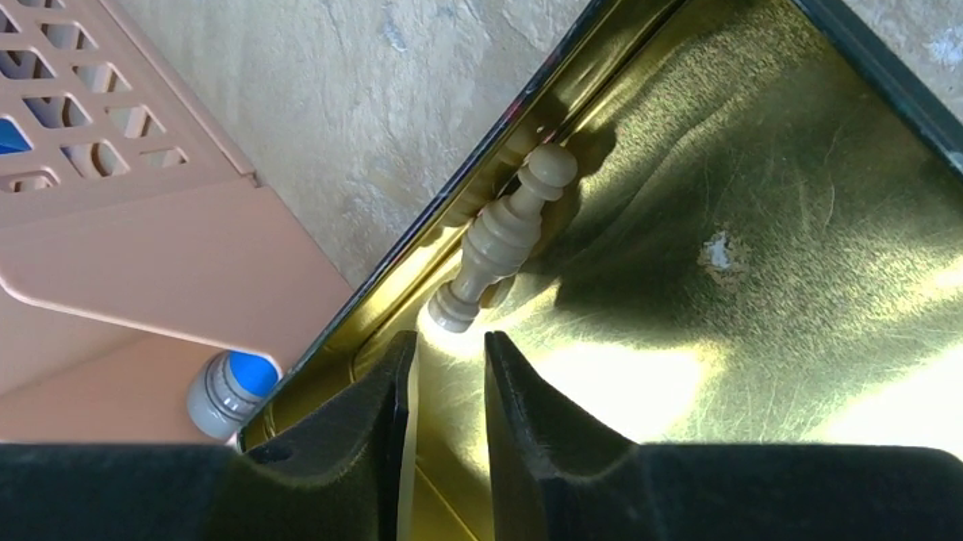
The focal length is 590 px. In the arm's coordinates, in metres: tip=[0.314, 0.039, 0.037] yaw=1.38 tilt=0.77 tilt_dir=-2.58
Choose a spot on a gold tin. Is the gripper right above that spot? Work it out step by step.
Gold tin: at (763, 295)
Spot straight below the gripper: (478, 325)
Offset right in the image ~ 0.066 m
Offset up in the image ~ 0.019 m
Image right, in the arm's axes = (cos(yaw), sin(yaw)) = (cos(1.38), sin(1.38)) = (0.190, 0.982)
Image up, in the arm's axes = (-sin(yaw), cos(yaw)) = (-0.982, 0.190)
Move = offset right * image right + offset up * image up = 0.066 * (0.190, 0.982) + 0.019 * (-0.982, 0.190) = (-0.006, 0.068) m
Goal = tip + move = (0.314, 0.039) + (-0.006, 0.068) = (0.308, 0.107) m
Distance to move = sqrt((-0.006)**2 + 0.068**2) = 0.068 m
Lined up (within 0.02 m)? 0.068 >= 0.02, so no
